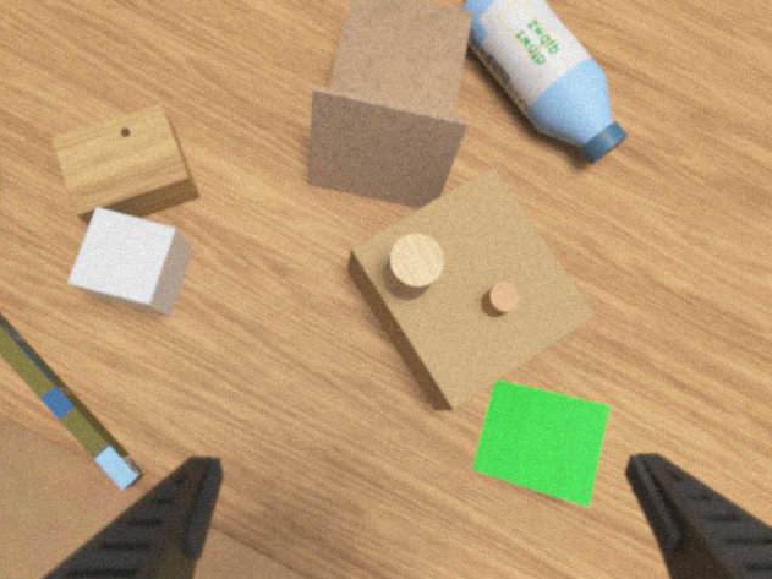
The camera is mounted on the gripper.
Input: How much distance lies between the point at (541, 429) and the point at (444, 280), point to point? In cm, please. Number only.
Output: 12
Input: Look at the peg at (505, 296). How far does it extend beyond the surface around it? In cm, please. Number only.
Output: 2
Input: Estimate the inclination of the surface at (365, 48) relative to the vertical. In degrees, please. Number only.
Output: 90
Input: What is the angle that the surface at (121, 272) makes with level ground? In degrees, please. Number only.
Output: 0
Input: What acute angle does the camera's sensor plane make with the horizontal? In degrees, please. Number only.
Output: 13
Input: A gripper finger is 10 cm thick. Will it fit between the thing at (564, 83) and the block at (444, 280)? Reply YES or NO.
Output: NO
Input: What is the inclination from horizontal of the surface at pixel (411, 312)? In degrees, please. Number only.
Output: 0
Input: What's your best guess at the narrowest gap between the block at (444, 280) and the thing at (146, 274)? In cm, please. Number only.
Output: 10
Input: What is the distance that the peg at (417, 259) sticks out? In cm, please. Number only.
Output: 4
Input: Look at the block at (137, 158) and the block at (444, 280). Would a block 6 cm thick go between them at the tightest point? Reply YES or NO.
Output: YES
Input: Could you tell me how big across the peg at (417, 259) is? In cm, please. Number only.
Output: 3
